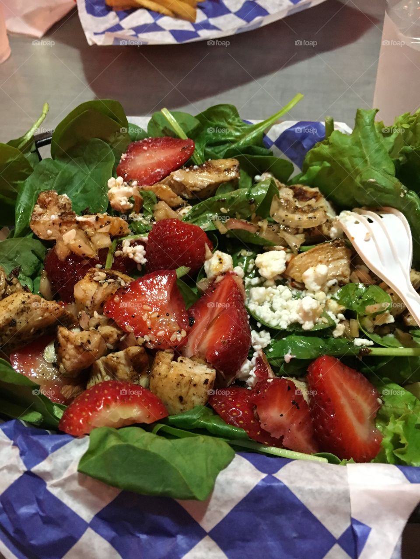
From where the camera stands, is pixel (302, 133) or pixel (378, 267) closer?

Weighing pixel (302, 133) against pixel (378, 267) for camera distance, the nearer is pixel (378, 267).

Of the two, the dark leafy green located at (155, 461) and the grilled chicken piece located at (74, 227), which one is farther back?

Between the dark leafy green located at (155, 461) and the grilled chicken piece located at (74, 227), the more distant from the lens is the grilled chicken piece.

As seen in the photo, which lies farther from the camera: pixel (154, 473) or pixel (377, 255)?

Between pixel (154, 473) and pixel (377, 255), the object deeper in the scene is pixel (377, 255).

So how far is the sliced strawberry located at (220, 327) from the grilled chicken piece located at (74, 227), in millimetres?

Between the sliced strawberry located at (220, 327) and the grilled chicken piece located at (74, 227), the distance is 81 millimeters.

How far is the sliced strawberry located at (220, 327) from where the picture was taken, in millimetres?

Along the camera's viewing axis, the sliced strawberry located at (220, 327) is 270 millimeters out.

Any idea how far pixel (302, 133) is from the dark leafy green located at (155, 461), in millimetres?

The distance from pixel (302, 133) to the dark leafy green located at (155, 461) is 192 millimeters.

